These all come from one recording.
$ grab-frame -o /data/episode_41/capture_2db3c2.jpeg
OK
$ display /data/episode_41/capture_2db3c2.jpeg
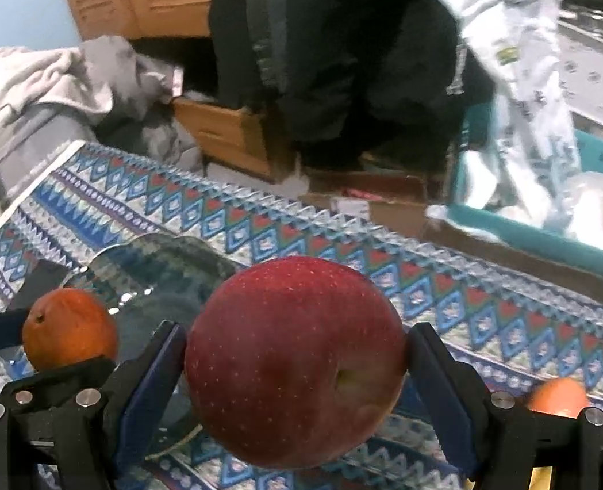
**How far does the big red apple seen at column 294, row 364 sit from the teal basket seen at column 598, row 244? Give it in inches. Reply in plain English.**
About 20.0 inches.

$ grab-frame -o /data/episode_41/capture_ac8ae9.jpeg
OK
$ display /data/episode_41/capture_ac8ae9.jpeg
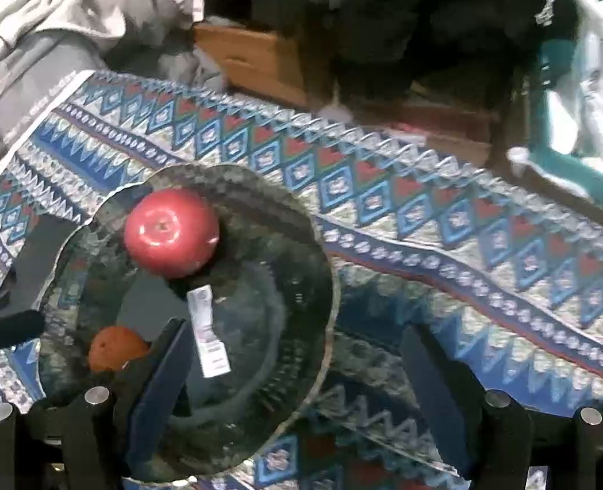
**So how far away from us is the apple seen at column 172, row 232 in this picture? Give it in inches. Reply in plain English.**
Somewhere near 9.6 inches.

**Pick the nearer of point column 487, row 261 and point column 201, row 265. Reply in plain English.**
That would be point column 487, row 261.

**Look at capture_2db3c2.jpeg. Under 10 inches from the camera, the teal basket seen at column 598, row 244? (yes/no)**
No.

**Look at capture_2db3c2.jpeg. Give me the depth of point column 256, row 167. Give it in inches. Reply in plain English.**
That's 36.8 inches.

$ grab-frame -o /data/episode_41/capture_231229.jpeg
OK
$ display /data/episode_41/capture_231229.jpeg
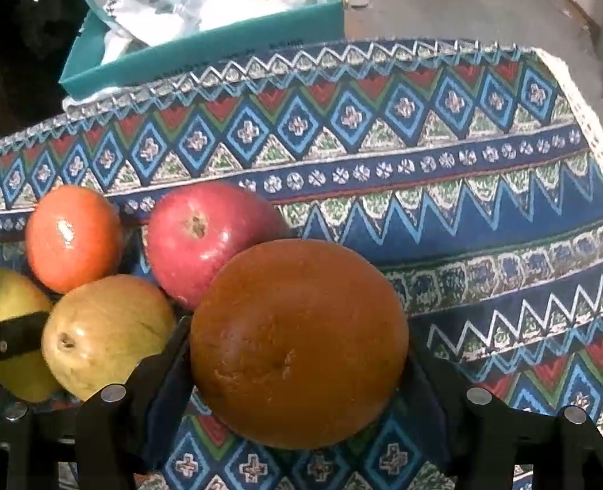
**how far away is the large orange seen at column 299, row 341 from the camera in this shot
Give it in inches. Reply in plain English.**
Its depth is about 3.2 inches.

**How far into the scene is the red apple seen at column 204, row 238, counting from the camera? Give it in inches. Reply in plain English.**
5.9 inches or so.

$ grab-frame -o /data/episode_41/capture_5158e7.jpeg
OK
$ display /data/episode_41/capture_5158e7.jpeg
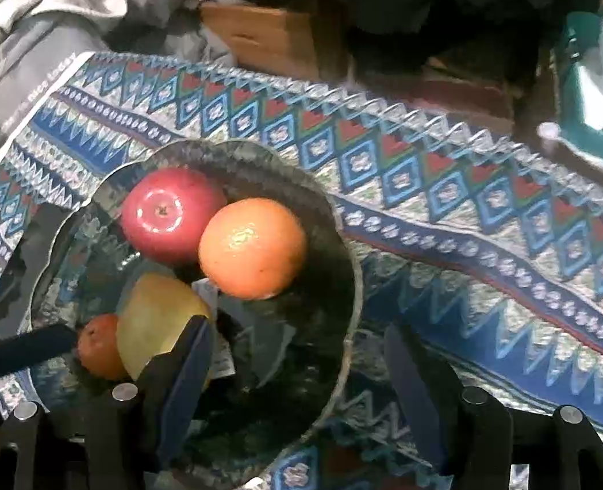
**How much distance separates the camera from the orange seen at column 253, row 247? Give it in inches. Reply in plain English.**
That's 7.8 inches.

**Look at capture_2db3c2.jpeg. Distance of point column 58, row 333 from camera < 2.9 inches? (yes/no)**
No.

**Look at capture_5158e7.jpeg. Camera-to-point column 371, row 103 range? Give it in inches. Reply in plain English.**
Estimated at 10.5 inches.

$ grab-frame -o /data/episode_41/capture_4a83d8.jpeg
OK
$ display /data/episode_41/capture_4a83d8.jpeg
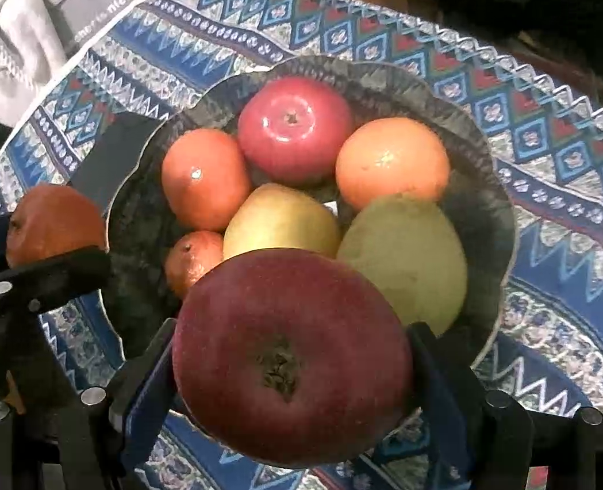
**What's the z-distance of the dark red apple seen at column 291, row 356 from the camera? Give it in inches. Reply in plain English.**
It's roughly 3.1 inches from the lens.

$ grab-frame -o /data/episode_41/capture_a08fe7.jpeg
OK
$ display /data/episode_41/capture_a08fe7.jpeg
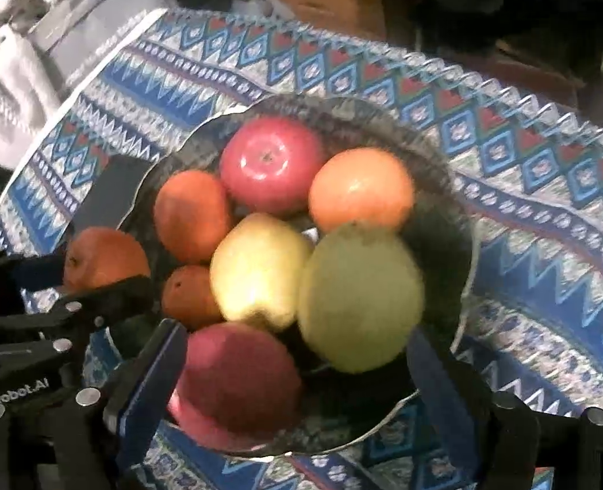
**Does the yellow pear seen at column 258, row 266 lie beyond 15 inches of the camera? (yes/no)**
No.

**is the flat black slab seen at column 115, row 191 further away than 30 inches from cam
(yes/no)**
No.

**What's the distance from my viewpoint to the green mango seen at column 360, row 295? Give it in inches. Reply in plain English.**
Estimated at 6.5 inches.

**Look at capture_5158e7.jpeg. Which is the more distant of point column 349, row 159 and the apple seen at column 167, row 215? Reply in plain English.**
I'd go with point column 349, row 159.

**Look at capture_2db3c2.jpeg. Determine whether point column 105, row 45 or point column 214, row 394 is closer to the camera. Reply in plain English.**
Should be point column 214, row 394.

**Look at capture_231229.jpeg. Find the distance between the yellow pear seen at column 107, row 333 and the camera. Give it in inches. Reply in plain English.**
Somewhere near 4.8 inches.

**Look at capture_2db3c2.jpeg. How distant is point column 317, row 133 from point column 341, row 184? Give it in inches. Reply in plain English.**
About 8.8 inches, straight-line.

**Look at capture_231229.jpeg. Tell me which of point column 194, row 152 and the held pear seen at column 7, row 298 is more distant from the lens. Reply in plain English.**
Point column 194, row 152.

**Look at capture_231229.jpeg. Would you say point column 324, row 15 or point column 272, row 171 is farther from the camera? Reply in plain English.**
The farther one is point column 324, row 15.

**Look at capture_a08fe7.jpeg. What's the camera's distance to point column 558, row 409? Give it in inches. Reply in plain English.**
It's roughly 6.0 inches from the lens.

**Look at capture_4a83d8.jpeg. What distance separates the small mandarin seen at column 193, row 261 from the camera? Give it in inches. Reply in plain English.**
The camera is 7.7 inches from the small mandarin seen at column 193, row 261.

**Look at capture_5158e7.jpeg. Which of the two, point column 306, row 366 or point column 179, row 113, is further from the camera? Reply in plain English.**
Point column 179, row 113 is further.

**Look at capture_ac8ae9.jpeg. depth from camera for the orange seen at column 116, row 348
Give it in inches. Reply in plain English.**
Somewhere near 8.7 inches.

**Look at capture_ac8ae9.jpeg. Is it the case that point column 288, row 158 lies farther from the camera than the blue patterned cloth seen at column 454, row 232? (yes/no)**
Yes.

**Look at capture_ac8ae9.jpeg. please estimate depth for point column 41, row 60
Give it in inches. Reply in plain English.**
Maybe 14.7 inches.

